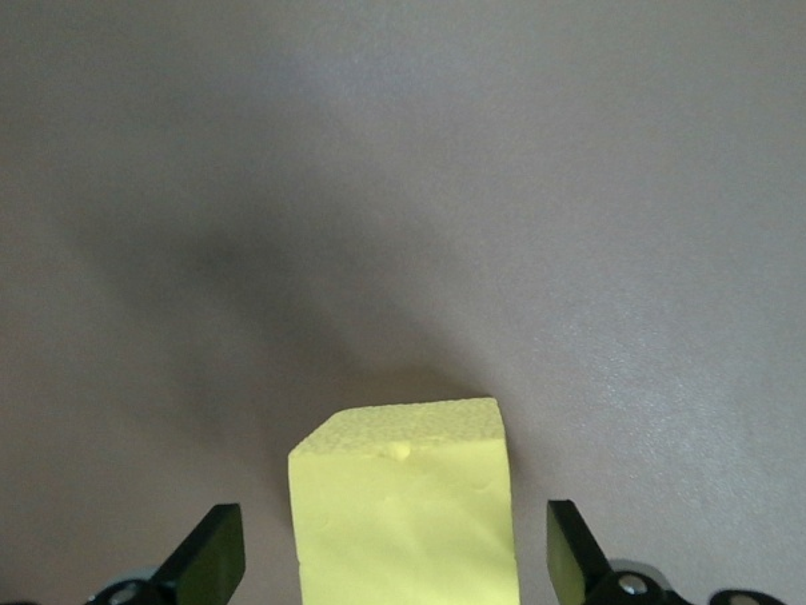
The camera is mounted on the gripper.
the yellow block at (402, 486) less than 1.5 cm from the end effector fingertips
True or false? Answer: False.
